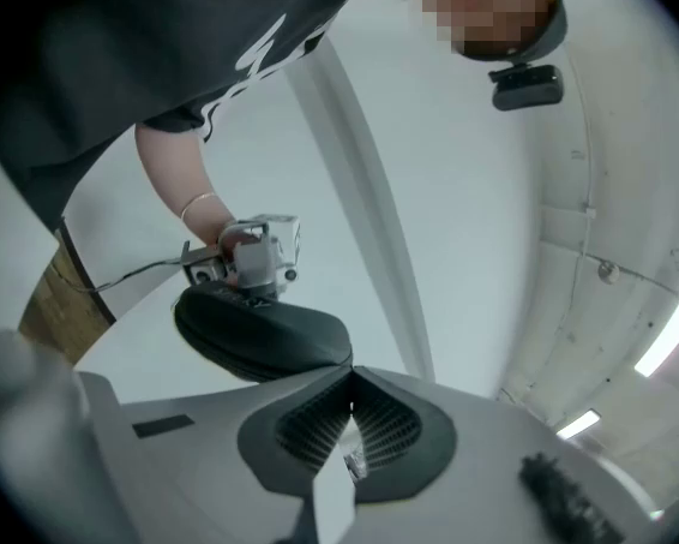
From the camera, how far is the spot at pixel (202, 382)? Tell me briefly.

About 29.4 inches.

Distance of the spot at pixel (428, 190) relative to the spot at pixel (373, 275)? Tell me briefly.

Around 18.5 inches.

Assess if the spot at pixel (428, 190) is at a larger distance from the camera than the spot at pixel (382, 324).

no

which is nearer, the spot at pixel (496, 317) or the spot at pixel (373, 275)
Tell me briefly.

The spot at pixel (373, 275) is closest.

